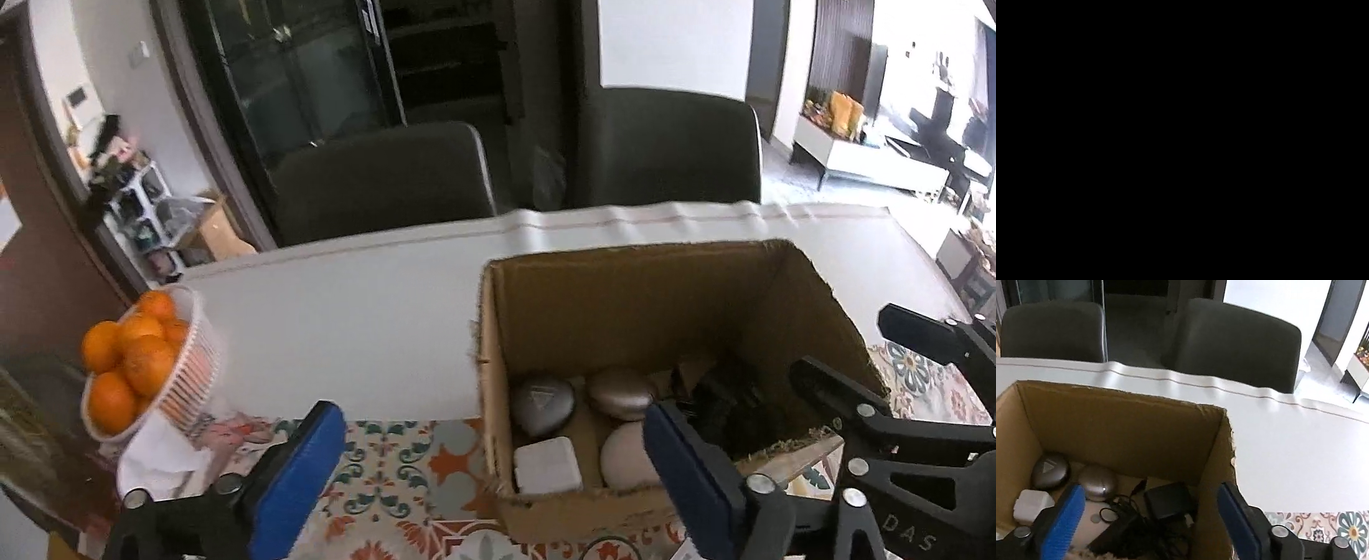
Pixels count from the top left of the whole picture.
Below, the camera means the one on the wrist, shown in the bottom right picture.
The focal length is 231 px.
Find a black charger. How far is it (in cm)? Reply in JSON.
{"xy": [1169, 502], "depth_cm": 25.9}
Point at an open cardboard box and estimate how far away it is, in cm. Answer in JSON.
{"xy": [1120, 422], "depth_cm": 24.1}
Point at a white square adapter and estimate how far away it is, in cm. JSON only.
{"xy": [1033, 504], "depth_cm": 24.3}
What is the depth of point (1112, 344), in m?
1.943
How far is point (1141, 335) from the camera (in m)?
2.080
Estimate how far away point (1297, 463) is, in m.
0.349
